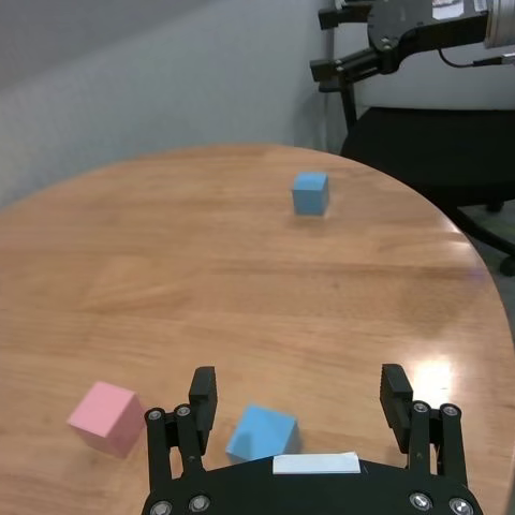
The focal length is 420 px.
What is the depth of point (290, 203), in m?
0.443
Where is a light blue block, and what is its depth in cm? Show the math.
Location: (266, 433)
Edge pixels: (232, 435), (296, 425)
Apparent size = sqrt((296 - 232)^2 + (435 - 425)^2) = 65 px
Physical size ≈ 3.5 cm
Depth = focal length * physical size / apparent size = 420 * 3.5 / 65 = 22.6 cm
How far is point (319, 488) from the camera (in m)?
0.099
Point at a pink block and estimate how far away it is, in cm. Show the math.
Location: (106, 418)
Edge pixels: (80, 403), (139, 432)
Apparent size = sqrt((139 - 80)^2 + (432 - 403)^2) = 66 px
Physical size ≈ 4.0 cm
Depth = focal length * physical size / apparent size = 420 * 4.0 / 66 = 25.5 cm
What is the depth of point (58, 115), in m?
0.587
